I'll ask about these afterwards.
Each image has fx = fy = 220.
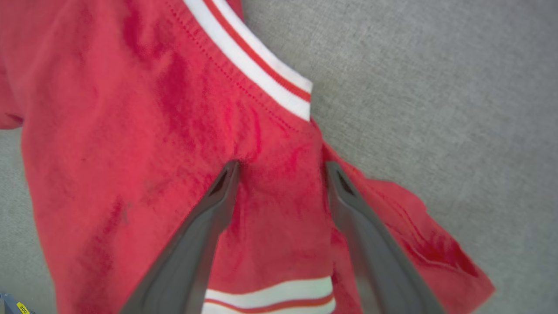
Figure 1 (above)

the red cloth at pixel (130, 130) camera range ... 5 inches.
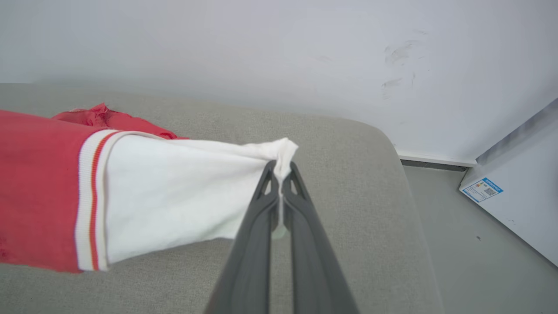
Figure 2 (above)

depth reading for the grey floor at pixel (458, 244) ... 28 inches.
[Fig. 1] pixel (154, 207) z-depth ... 5 inches.
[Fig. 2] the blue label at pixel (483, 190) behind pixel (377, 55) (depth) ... 8 inches.
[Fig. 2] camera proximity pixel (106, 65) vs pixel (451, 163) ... Pixel (106, 65).
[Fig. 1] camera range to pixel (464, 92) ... 5 inches.
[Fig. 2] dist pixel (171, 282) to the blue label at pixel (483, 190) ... 39 inches.
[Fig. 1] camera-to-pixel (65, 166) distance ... 5 inches.
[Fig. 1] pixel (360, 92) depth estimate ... 5 inches.
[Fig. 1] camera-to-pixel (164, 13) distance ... 4 inches.
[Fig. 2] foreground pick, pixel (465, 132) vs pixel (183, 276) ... Pixel (183, 276).
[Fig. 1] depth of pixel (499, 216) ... 5 inches.
